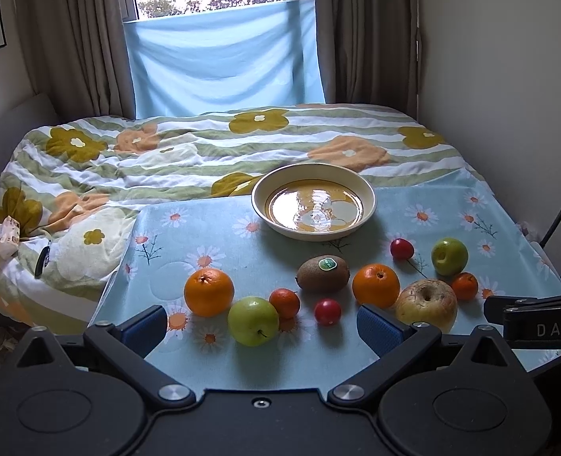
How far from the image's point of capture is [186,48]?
1422mm

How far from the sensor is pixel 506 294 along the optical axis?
33.3 cm

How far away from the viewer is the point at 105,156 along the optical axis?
1132 mm

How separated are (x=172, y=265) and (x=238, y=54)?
1508mm

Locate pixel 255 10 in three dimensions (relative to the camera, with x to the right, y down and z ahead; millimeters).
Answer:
(-118, -1223, 1327)

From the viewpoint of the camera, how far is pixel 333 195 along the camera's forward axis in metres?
0.514

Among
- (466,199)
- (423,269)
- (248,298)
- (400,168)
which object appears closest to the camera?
(248,298)

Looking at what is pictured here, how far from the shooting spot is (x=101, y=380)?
0.056m

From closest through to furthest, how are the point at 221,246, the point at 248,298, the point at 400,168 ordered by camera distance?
the point at 248,298 < the point at 221,246 < the point at 400,168

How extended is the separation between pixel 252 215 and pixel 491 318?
396 mm

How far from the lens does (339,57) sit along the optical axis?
1444 mm

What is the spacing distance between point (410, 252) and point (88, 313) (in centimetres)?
76.6

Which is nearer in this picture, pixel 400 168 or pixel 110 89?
pixel 400 168

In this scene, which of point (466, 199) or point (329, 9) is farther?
point (329, 9)

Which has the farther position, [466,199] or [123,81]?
[123,81]

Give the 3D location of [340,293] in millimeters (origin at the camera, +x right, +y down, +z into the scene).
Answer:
(77, 82, 366)

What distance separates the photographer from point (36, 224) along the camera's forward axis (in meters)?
0.792

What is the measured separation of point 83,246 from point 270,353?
68.4 centimetres

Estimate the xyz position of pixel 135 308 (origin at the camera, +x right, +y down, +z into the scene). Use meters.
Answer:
(-0.196, 0.109, 0.355)

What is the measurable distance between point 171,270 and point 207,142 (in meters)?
0.844

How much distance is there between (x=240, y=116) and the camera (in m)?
1.312

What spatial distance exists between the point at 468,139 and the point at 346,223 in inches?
41.76

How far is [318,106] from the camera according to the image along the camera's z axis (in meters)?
1.374
